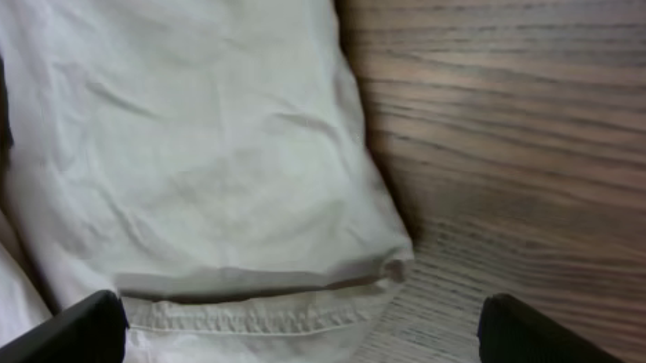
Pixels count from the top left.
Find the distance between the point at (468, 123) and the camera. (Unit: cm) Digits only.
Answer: 19.1
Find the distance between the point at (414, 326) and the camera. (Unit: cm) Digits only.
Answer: 21.6
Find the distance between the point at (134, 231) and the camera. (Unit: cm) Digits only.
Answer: 25.7
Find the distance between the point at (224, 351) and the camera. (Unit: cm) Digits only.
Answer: 22.7
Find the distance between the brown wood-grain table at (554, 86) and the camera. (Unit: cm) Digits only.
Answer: 17.7
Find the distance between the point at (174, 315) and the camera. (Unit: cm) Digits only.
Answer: 23.1
